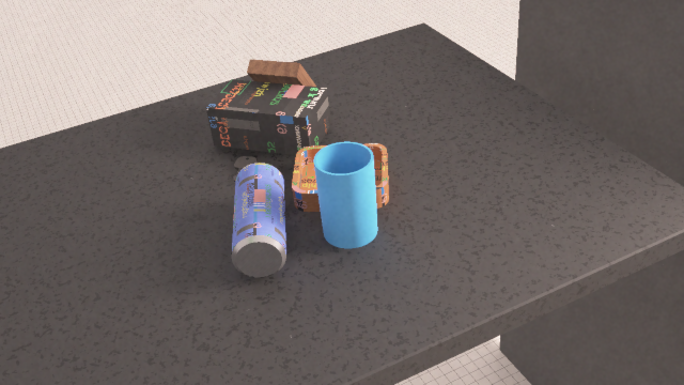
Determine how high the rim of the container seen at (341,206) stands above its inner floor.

8.9 cm

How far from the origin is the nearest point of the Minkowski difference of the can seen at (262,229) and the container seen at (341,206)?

3.7 cm

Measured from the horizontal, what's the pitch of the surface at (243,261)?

90°

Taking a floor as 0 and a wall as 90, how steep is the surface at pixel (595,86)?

90°

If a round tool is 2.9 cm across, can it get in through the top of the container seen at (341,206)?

yes

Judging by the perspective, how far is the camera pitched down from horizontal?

36°

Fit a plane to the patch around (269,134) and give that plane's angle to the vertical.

0°

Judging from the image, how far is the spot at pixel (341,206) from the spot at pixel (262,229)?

8.0 cm

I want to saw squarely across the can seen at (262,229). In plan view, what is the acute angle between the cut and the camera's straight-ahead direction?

85°

